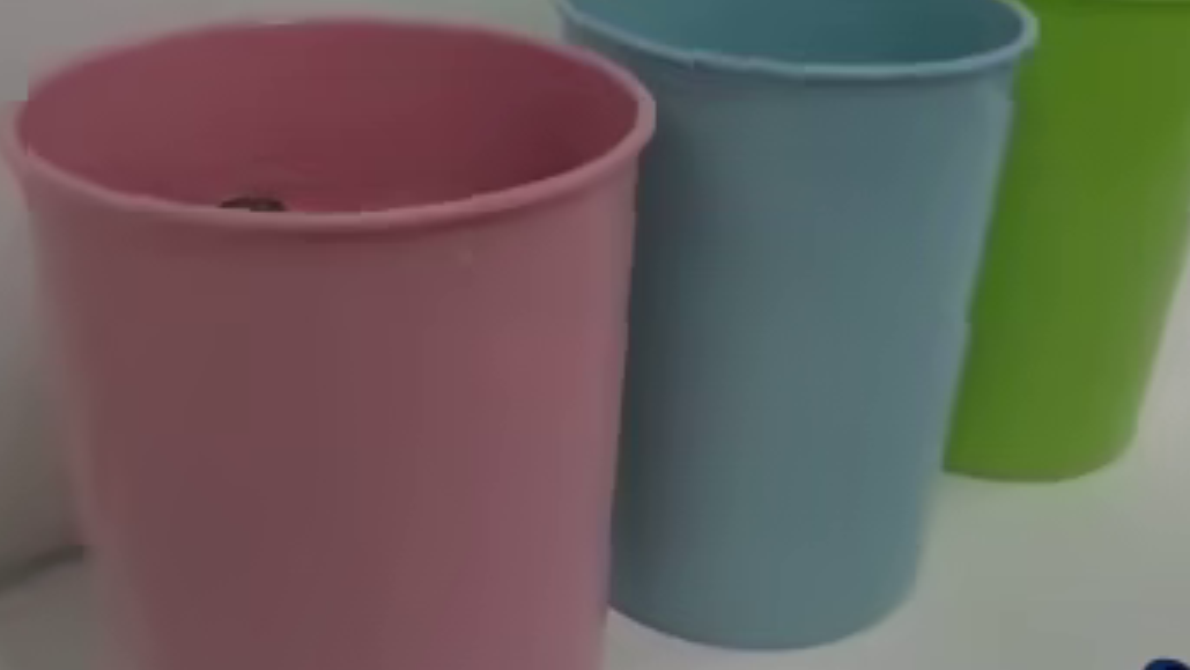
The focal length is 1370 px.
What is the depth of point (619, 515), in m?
0.507
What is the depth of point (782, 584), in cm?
50.0
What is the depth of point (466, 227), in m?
0.302
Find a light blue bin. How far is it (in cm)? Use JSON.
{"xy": [799, 310], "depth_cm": 44.3}
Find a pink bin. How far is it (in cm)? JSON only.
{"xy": [345, 484], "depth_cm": 32.6}
